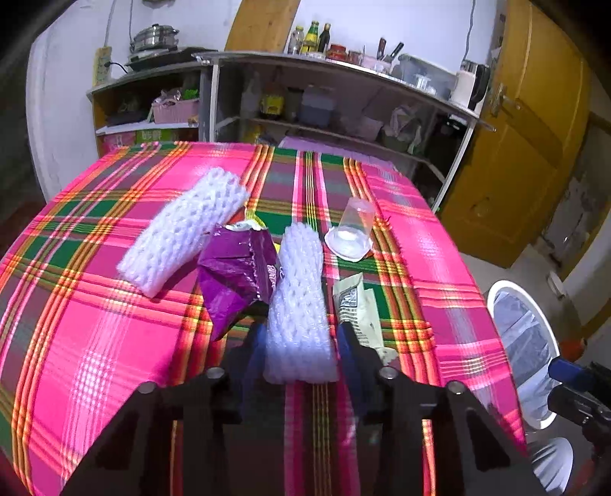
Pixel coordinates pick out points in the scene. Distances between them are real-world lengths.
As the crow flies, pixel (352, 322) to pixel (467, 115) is 955 millimetres.
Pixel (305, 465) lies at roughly 88 millimetres from the camera.
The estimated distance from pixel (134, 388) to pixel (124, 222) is 167 millimetres.
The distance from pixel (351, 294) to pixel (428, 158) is 1215 millimetres.
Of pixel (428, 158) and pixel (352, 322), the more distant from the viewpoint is pixel (428, 158).
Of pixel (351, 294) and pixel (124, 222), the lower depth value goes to pixel (351, 294).
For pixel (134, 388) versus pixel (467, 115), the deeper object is pixel (467, 115).
